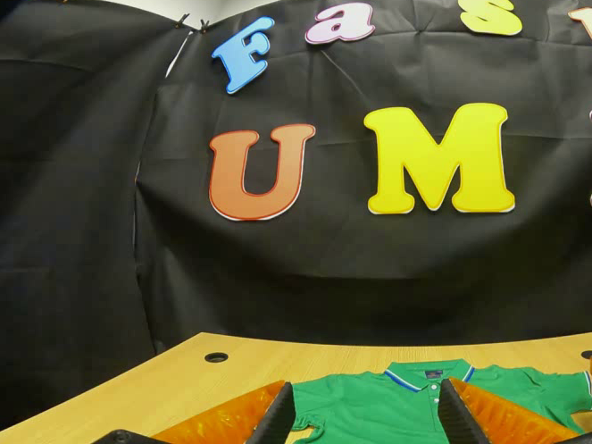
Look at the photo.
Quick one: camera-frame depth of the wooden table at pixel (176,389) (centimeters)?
It's 40.4 centimeters away.
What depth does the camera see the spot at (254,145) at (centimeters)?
70.2 centimeters from the camera.
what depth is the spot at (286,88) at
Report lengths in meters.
Approximately 0.687 meters.
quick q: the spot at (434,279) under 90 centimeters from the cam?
Yes
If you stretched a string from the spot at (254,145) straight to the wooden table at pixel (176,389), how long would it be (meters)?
Somewhere around 0.629 meters.
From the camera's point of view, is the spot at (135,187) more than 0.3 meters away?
Yes
